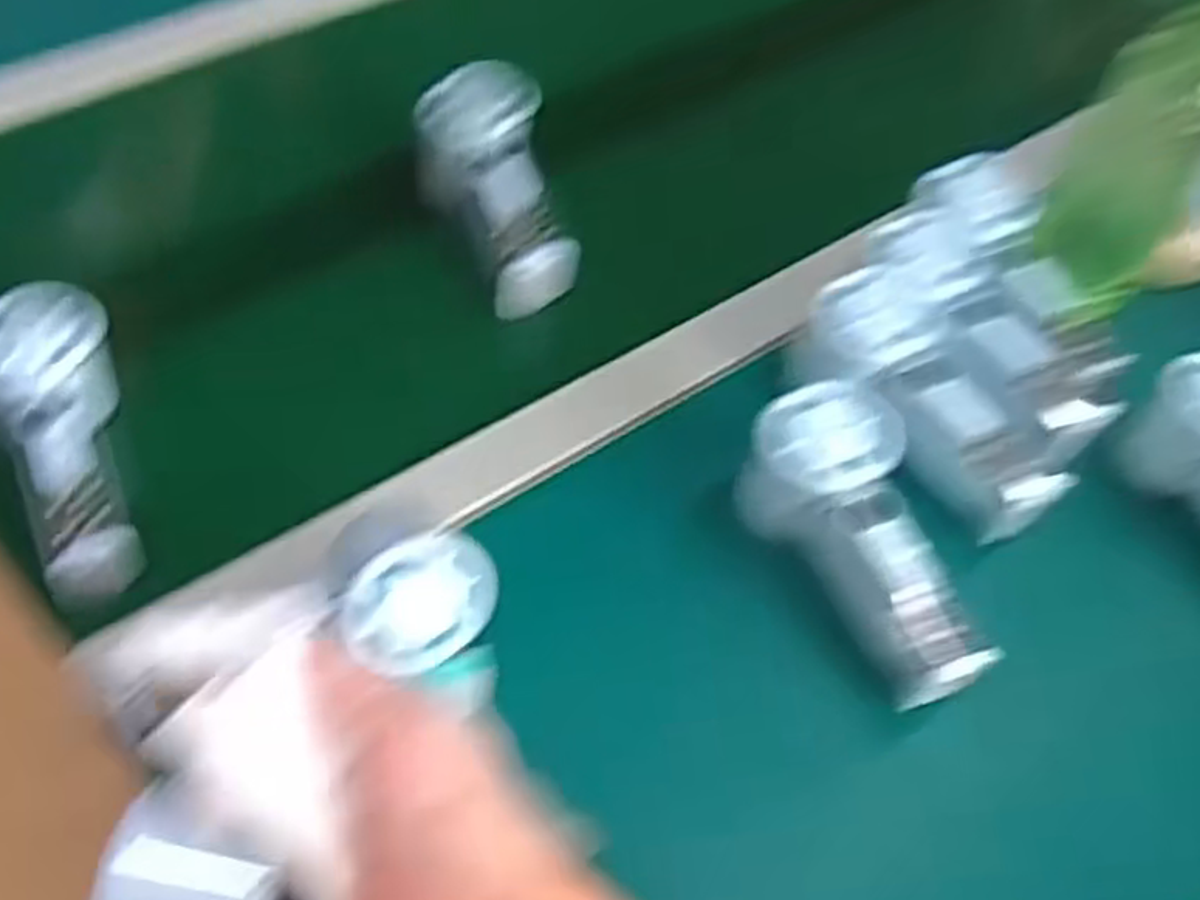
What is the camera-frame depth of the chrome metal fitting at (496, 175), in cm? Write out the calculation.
Opposite edges: (464, 63), (527, 320)
Physical span across the line of sight ~ 15.7 cm
Span in pixels = sqrt((527 - 464)**2 + (320 - 63)**2) = 265 px
Focal length ~ 1110 px
Distance = focal length * physical span / span in pixels = 1110 * 15.7 / 265 = 65.8 cm
